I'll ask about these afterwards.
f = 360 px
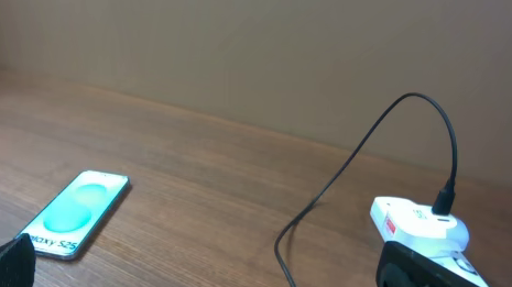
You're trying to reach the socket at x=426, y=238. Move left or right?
right
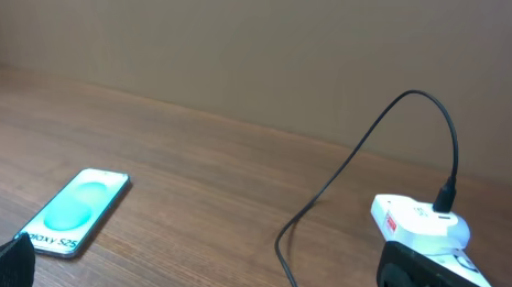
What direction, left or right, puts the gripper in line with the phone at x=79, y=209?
left
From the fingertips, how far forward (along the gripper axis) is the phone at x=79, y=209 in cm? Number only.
25.0
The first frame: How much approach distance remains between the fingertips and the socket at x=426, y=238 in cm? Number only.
18.5
